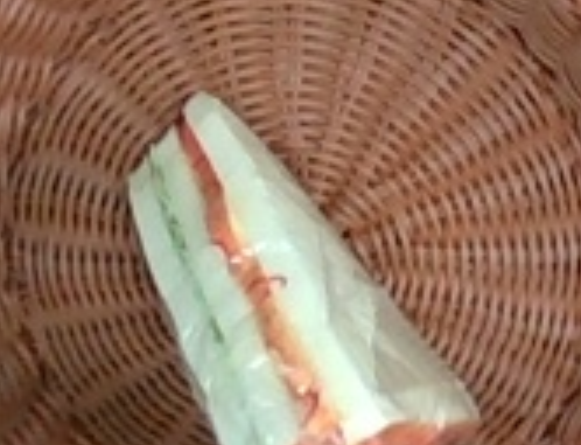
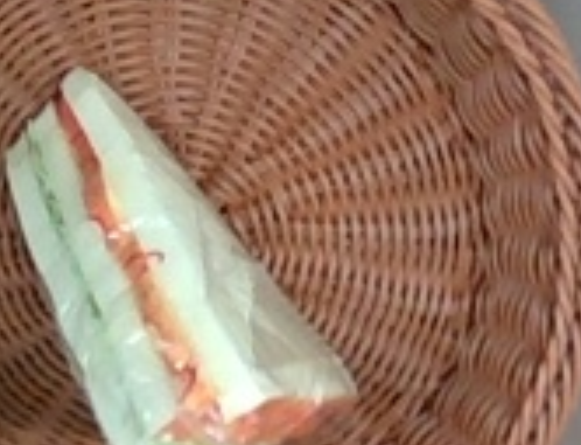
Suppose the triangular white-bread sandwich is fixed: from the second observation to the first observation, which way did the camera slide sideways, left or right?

Left

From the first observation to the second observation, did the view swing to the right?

Yes

